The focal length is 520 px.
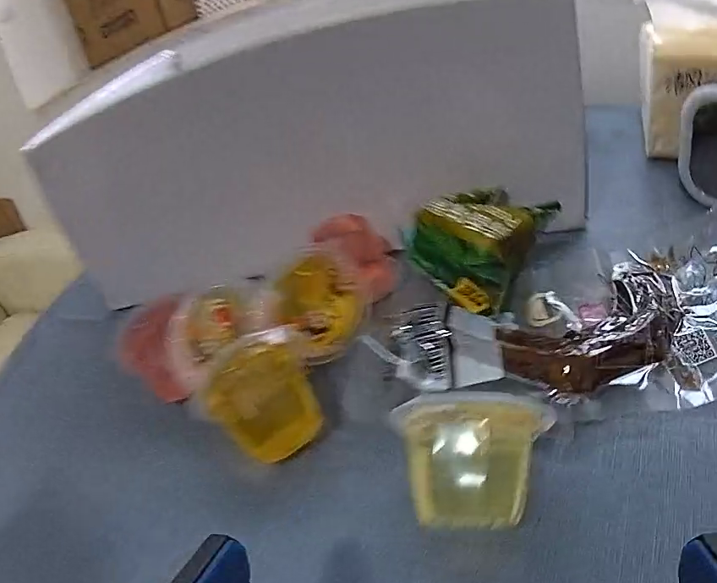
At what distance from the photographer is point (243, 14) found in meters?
0.53

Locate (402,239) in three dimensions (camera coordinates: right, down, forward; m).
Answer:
(0.021, -0.026, 0.258)

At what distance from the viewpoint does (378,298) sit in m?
0.23

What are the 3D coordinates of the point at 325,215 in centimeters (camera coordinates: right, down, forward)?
(-1.7, -3.8, 25.5)

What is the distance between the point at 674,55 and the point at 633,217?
0.10m

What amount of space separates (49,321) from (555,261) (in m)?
0.34

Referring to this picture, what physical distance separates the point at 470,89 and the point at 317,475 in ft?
0.54

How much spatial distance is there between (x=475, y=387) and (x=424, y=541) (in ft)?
0.19

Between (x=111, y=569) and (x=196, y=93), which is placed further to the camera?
(x=196, y=93)

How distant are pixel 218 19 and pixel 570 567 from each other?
0.64 metres

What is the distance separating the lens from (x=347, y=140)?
0.23m

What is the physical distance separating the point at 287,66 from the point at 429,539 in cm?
19.1

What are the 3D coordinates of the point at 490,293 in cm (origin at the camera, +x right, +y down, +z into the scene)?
(5.2, 0.0, 20.1)

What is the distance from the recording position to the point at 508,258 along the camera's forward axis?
0.677 feet

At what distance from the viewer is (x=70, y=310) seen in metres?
0.34

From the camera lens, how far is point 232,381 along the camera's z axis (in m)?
0.17

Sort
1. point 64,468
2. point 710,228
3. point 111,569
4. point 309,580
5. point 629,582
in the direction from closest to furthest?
1. point 629,582
2. point 309,580
3. point 111,569
4. point 710,228
5. point 64,468

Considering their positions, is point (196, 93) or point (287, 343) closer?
point (287, 343)

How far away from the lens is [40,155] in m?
0.24

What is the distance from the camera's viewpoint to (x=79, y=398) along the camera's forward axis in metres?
0.25

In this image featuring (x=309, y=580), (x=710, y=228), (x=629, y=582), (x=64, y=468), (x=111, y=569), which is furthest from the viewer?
(x=64, y=468)

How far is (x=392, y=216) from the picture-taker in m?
0.25
